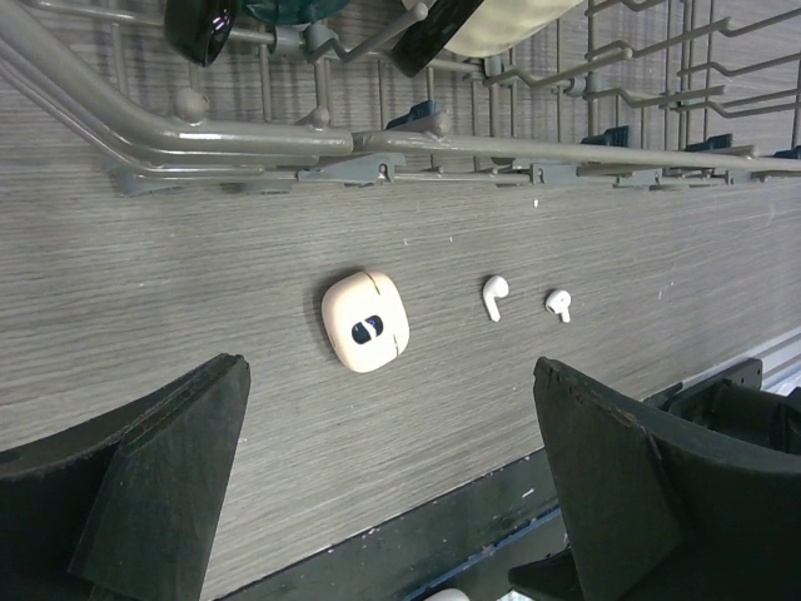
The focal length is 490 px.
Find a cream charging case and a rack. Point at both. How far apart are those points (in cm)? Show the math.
Cream charging case: at (366, 319), depth ≈ 25.8 cm
Rack: at (154, 150), depth ≈ 8.5 cm
Offset in the image plane ≈ 4.3 cm
Depth offset = 25.8 - 8.5 = 17.3 cm
Straight-line distance = √(offset in the image plane² + depth offset²) = √(4.3² + 17.3²) = 17.8 cm
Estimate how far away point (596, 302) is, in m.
0.398
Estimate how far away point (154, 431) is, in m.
0.091
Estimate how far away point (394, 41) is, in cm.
21.6
